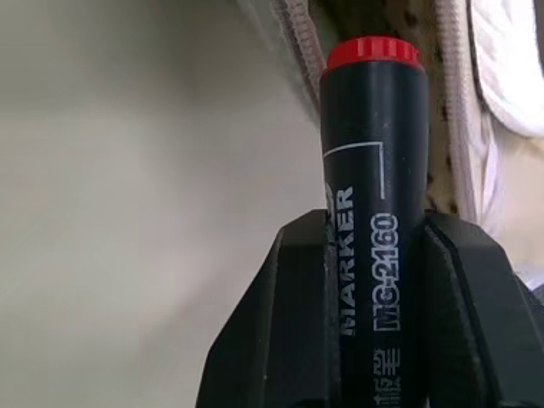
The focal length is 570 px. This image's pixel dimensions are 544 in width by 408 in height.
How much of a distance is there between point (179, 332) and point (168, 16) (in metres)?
0.09

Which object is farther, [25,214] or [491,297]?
[25,214]

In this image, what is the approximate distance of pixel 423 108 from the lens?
8.9 cm

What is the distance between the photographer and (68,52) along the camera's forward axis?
14.1 cm

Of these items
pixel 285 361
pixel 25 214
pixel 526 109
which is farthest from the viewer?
pixel 526 109

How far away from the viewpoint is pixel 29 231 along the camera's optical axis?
133 millimetres

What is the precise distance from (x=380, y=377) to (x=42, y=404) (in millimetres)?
89

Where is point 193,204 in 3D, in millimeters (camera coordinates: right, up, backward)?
(-23, 0, -171)

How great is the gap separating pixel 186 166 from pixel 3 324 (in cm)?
6.4

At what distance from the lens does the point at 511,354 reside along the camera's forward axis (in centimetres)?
6.0

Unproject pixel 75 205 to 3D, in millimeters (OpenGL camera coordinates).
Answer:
(-48, 0, -142)

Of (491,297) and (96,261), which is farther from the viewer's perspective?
(96,261)

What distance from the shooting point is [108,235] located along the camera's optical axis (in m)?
0.15

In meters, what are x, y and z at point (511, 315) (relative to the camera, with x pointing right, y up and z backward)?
(0.028, -0.013, -0.064)

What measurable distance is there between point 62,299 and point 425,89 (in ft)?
0.32

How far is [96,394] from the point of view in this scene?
0.474 ft

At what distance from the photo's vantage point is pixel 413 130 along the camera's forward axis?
3.42 inches

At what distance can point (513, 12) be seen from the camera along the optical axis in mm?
330

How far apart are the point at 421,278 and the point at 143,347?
95 mm

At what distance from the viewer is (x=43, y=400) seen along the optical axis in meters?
0.13

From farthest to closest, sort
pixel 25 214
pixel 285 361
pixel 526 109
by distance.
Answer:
pixel 526 109, pixel 25 214, pixel 285 361

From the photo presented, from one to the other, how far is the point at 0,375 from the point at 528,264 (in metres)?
0.40

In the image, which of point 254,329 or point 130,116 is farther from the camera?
point 130,116
